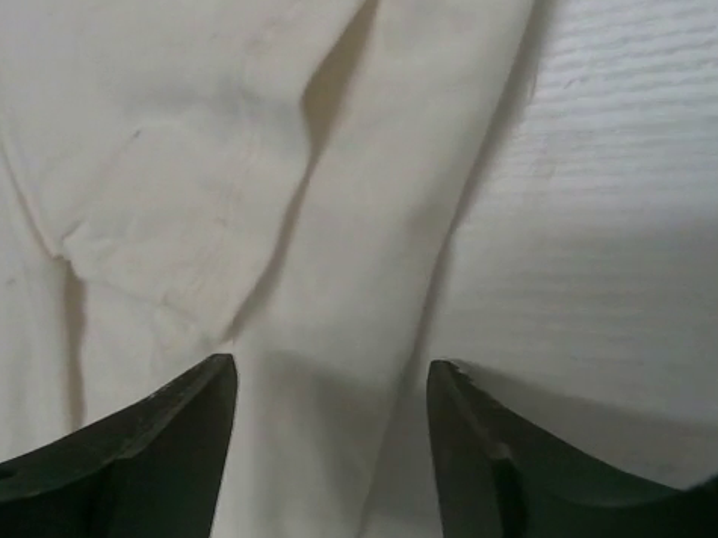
Q1. The surface at x=180, y=466 — depth?
A1. Somewhere near 3.9 in.

Q2. How far is the surface at x=34, y=408 from me, looking through this camera?
A2. Around 9.7 in.

Q3. please estimate depth for the surface at x=687, y=112
A3. Close to 4.7 in.

Q4. I want to know how far the surface at x=609, y=253 is from the surface at x=703, y=233.
A4. They're about 0.7 in apart.

Q5. Which is the far one, the surface at x=505, y=349 or the surface at x=703, y=233?
A5. My answer is the surface at x=505, y=349.

Q6. How far is the surface at x=712, y=260 from me, looking through this camera?
A6. It's 4.7 in away.

Q7. Report the point-to-point distance between the surface at x=34, y=408 and the surface at x=180, y=466.
A7. The distance is about 7.3 in.

